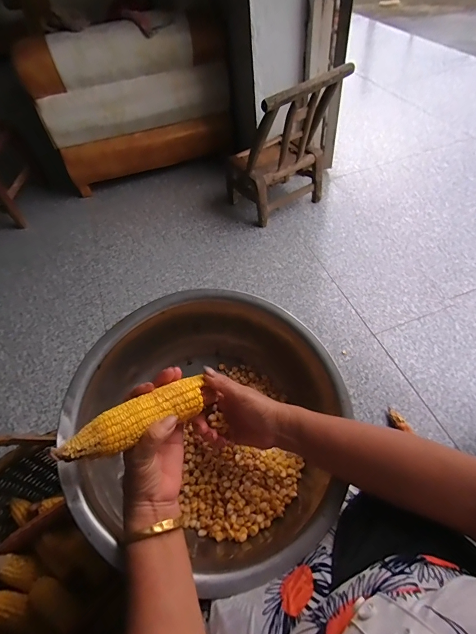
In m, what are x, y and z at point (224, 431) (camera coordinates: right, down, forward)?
(-0.017, 0.143, 0.422)

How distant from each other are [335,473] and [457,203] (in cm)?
131.4

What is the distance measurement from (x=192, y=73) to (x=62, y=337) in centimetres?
111.3

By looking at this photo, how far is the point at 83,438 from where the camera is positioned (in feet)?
1.036

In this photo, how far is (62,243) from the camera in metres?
1.346

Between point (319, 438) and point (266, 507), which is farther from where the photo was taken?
point (266, 507)

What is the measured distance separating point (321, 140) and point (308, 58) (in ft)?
0.931

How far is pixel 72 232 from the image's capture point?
138.1cm

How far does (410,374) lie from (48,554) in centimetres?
90.4

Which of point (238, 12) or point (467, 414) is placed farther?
point (238, 12)

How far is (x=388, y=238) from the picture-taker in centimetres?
122.9

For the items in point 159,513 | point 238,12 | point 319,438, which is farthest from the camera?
point 238,12

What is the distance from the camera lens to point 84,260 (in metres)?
1.270

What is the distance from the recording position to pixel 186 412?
37.0cm

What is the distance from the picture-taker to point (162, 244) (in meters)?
1.294

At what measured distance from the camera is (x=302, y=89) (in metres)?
0.929

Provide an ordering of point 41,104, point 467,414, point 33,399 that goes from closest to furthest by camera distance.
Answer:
1. point 467,414
2. point 33,399
3. point 41,104

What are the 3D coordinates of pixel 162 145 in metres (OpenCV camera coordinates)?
(-0.318, -0.721, 1.419)

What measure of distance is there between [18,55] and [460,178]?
5.416ft

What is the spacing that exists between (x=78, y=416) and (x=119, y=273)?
911 mm

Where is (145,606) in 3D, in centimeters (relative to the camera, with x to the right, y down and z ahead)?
(-7.8, 24.6, 28.7)

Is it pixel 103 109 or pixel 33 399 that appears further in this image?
pixel 103 109

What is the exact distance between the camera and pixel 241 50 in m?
1.147
